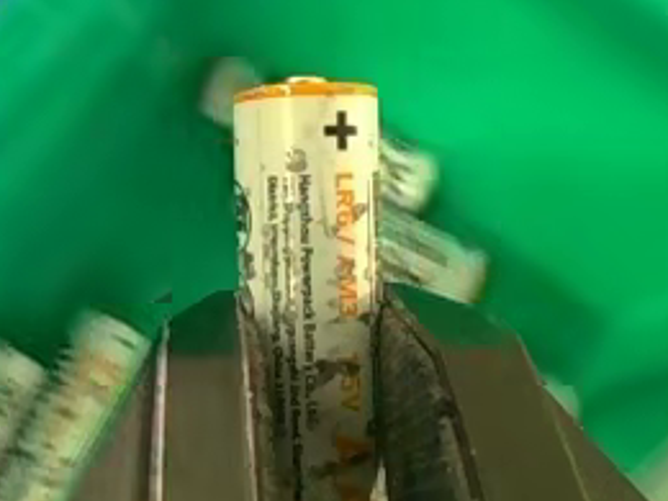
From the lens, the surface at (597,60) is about 17.3 cm away.
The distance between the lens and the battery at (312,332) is 9.2 cm.
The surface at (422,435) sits 7.8 cm from the camera.
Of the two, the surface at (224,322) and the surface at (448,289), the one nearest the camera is the surface at (224,322).
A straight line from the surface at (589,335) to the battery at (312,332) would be 14.4 cm long.
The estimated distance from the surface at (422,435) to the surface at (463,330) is 1.1 cm.
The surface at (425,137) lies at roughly 21.5 cm from the camera.
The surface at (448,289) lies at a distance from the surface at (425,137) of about 3.2 cm.
